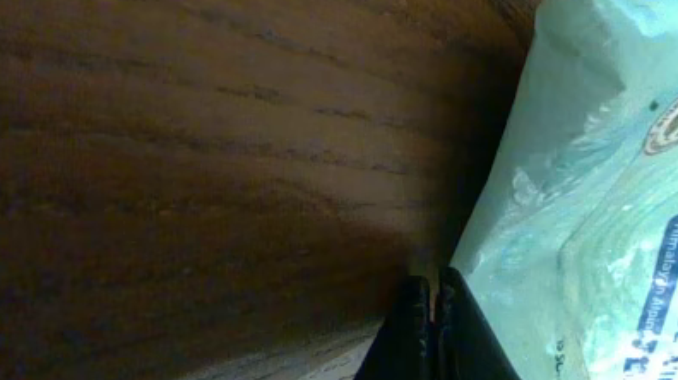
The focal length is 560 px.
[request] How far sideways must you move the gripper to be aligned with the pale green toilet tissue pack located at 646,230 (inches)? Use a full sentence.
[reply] The lateral shift required before the jaws line up with the pale green toilet tissue pack located at 646,230 is 1.6 in right.
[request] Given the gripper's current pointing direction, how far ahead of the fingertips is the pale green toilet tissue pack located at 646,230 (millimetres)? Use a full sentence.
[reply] For the fingertips to be even with the pale green toilet tissue pack located at 646,230, the arm must advance 8 mm.
